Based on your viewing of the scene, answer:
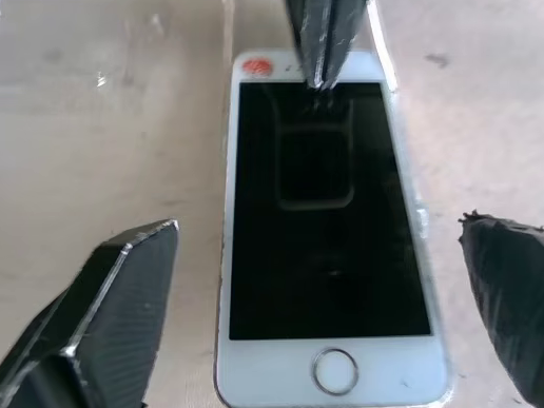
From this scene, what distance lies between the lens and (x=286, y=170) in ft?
0.469

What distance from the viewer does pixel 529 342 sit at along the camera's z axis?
0.239ft

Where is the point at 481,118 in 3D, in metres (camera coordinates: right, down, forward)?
(0.083, -0.034, 0.162)

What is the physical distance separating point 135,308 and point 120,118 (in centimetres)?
10.7

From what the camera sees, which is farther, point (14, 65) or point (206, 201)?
point (14, 65)

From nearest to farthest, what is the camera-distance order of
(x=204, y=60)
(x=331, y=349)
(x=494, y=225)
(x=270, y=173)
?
1. (x=494, y=225)
2. (x=331, y=349)
3. (x=270, y=173)
4. (x=204, y=60)

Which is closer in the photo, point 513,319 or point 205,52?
point 513,319

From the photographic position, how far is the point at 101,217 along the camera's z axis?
0.145 metres

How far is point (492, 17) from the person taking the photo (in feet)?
0.600

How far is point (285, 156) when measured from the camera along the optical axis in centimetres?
14.6

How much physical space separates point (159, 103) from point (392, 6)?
111 millimetres

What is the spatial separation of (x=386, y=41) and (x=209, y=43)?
0.246 ft

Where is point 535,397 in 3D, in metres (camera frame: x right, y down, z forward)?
(0.047, 0.034, 0.072)

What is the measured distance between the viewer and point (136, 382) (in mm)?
74

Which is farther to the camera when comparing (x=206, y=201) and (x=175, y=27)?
(x=175, y=27)

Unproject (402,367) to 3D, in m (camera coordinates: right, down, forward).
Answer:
(0.038, 0.047, 0.119)

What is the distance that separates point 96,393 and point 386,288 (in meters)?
0.087

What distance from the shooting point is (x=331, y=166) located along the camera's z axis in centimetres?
14.4

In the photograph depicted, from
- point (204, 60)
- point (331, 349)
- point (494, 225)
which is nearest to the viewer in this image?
point (494, 225)

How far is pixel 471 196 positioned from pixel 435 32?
7.9cm

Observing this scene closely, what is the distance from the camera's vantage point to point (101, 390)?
0.063 m

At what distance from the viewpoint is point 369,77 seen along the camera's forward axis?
0.163 metres

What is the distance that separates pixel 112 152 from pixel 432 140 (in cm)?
12.1
